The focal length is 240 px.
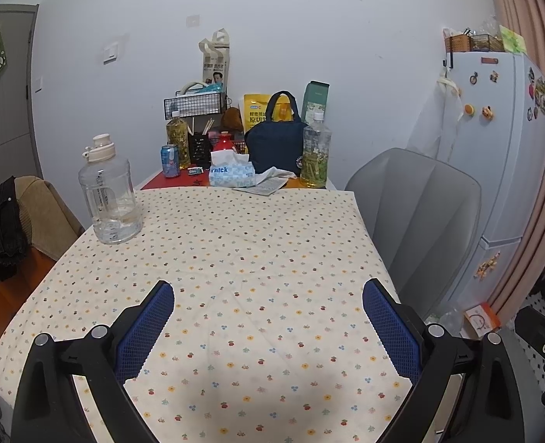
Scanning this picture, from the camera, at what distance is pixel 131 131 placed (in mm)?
1022

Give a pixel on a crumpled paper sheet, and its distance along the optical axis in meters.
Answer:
(267, 184), 0.738 meters

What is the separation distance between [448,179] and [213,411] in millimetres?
756

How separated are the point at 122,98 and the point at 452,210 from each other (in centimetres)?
146.9

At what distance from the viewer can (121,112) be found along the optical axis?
3.177ft

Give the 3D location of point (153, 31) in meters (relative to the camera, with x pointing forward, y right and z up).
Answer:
(0.774, -0.579, 0.923)

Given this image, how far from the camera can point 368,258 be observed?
434 mm

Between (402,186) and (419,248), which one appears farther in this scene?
(402,186)

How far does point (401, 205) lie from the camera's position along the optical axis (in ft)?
2.24

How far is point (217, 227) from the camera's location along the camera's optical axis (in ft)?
1.70

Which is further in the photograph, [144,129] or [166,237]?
[144,129]

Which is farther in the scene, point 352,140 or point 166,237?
point 352,140

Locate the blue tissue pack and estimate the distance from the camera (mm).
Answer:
(230, 175), 685 mm

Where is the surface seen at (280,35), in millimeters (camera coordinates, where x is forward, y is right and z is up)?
(831, 43, 830)

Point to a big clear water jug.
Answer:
(110, 196)

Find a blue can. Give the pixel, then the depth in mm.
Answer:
(169,160), 759 mm

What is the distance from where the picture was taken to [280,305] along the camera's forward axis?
1.102ft

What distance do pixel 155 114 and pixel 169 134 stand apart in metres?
0.32

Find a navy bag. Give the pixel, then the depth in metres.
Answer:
(273, 146), 0.763 metres

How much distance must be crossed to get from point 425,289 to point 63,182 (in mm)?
1975

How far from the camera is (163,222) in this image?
0.52 meters

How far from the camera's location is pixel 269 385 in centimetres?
22.5
